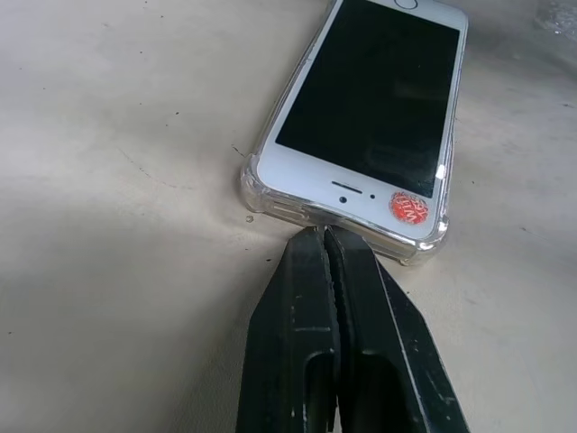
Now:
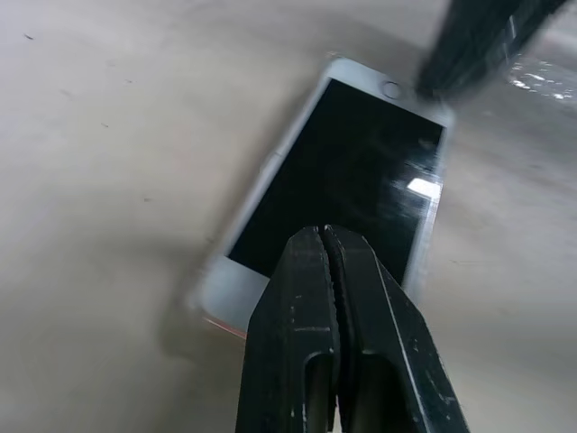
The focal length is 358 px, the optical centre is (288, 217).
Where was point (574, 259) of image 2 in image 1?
out of view
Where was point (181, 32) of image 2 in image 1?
out of view
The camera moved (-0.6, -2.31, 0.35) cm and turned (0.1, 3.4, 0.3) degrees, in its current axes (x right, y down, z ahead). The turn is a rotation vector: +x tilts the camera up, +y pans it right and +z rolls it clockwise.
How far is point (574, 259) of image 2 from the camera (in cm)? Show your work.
In image 1: out of view, so can't triangulate
Estimated depth ≈ 12.7 cm
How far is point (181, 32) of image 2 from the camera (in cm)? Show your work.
In image 1: out of view, so can't triangulate
Estimated depth ≈ 15.2 cm
